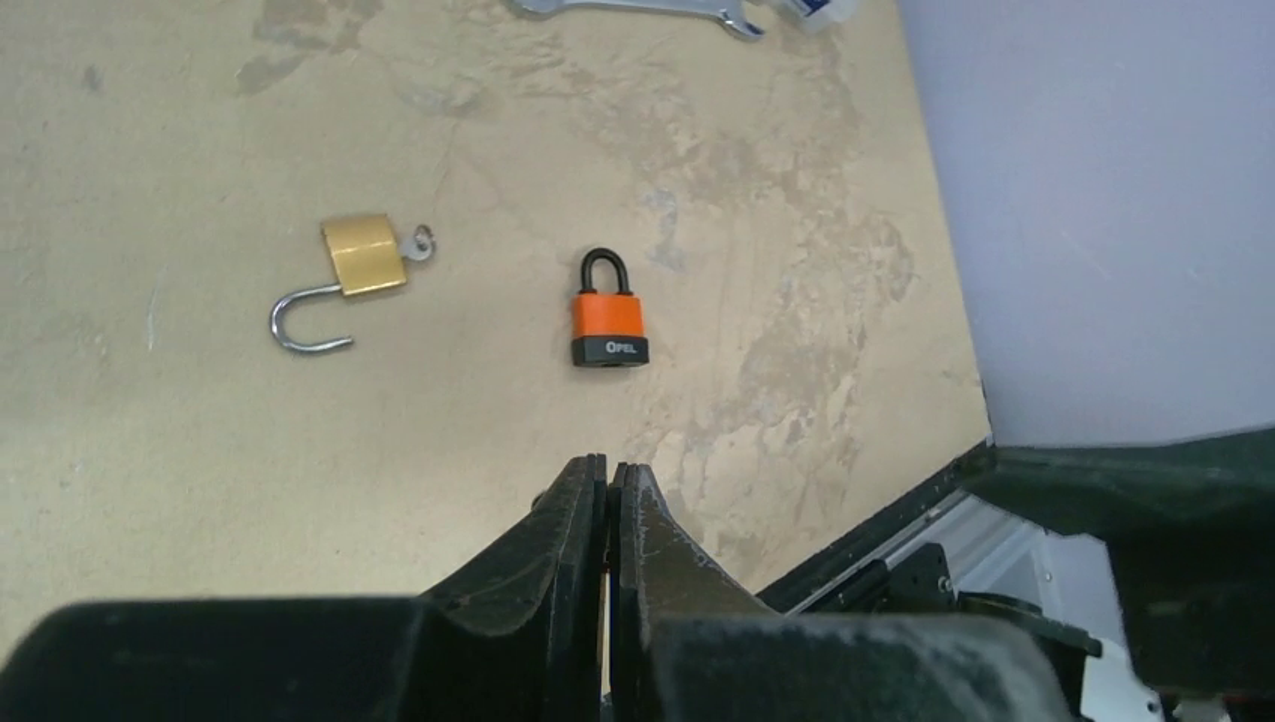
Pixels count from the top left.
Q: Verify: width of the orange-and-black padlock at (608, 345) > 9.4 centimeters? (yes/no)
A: no
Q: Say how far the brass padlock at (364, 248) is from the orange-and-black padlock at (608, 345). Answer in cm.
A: About 13.9 centimeters.
